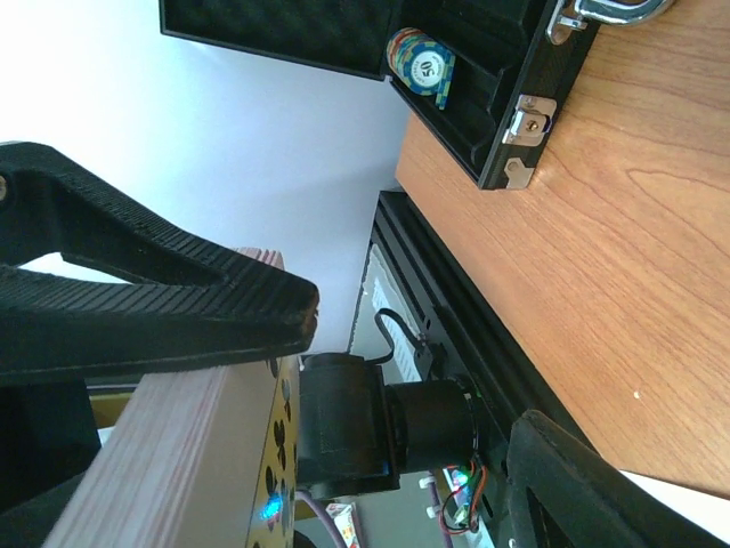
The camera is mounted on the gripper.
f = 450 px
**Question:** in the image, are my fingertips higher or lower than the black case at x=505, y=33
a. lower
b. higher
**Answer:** a. lower

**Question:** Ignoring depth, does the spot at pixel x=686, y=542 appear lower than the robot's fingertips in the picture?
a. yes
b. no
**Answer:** a. yes

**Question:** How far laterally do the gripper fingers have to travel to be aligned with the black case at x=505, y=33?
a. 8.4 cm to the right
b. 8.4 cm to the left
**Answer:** a. 8.4 cm to the right

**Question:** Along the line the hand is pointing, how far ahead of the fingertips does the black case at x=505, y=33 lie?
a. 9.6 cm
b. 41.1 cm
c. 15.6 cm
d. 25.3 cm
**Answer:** d. 25.3 cm

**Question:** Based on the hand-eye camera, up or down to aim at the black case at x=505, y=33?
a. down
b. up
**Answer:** b. up

